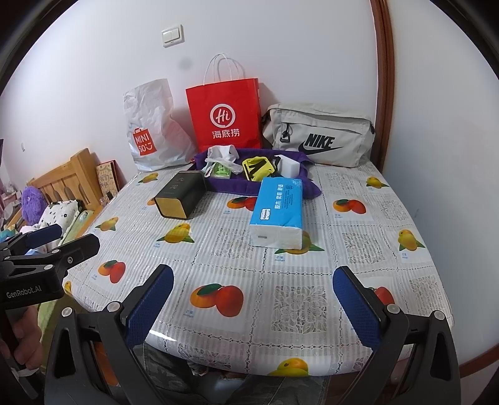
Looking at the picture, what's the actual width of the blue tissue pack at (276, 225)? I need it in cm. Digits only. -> 8.5
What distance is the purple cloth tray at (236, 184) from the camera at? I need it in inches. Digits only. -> 18.6
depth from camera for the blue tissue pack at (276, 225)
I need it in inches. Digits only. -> 12.2
